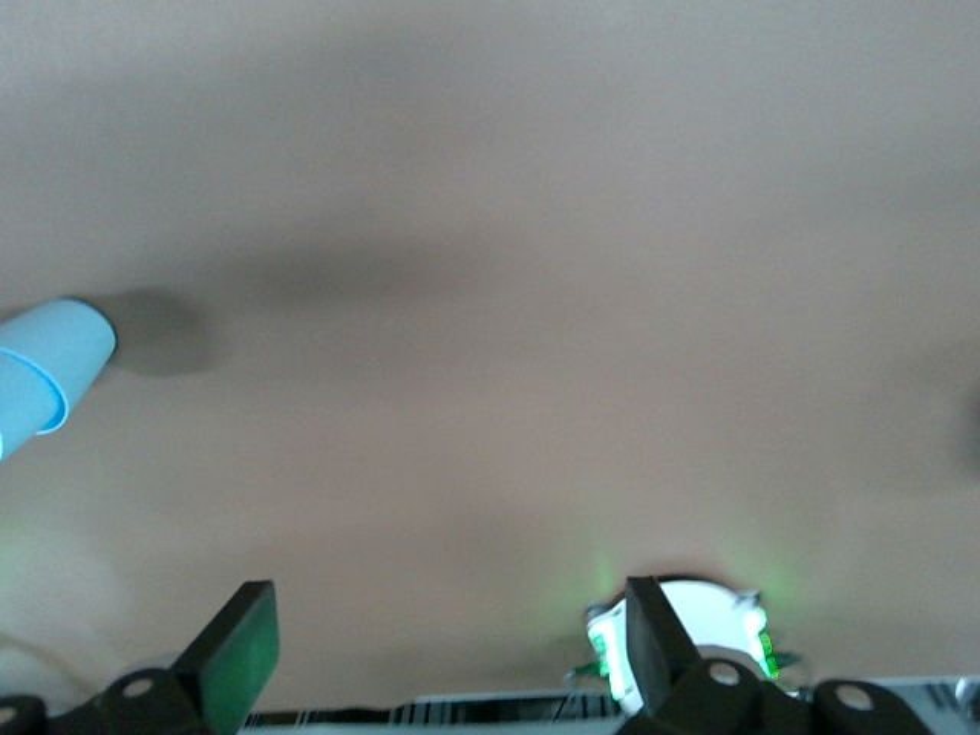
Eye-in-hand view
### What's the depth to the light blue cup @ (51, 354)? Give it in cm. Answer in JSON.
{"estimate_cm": 40.0}

